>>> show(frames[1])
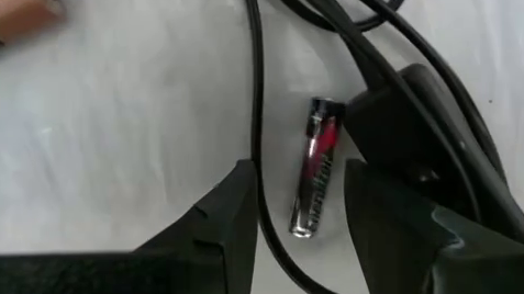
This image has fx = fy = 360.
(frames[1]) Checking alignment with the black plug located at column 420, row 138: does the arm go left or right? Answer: right
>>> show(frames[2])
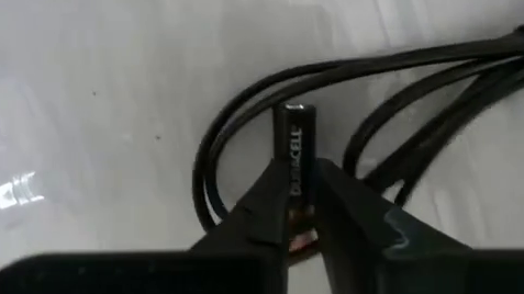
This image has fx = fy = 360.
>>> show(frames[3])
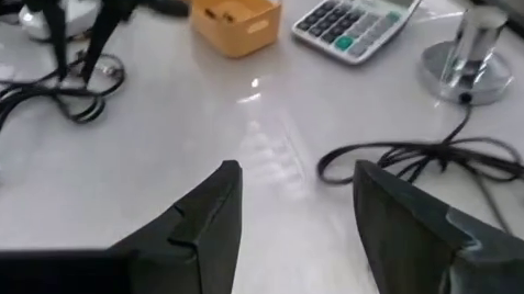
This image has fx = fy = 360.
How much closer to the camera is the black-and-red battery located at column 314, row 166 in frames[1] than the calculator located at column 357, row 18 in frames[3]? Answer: 36.8 centimetres
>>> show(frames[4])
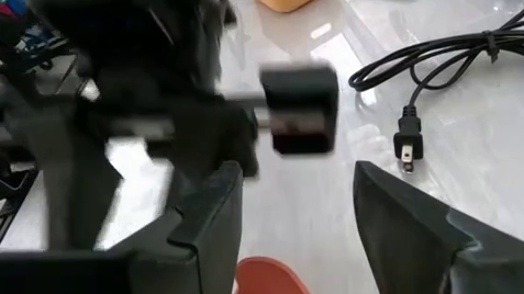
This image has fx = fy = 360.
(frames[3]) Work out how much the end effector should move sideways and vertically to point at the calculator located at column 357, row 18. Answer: 10.5 centimetres right; 1.5 centimetres up
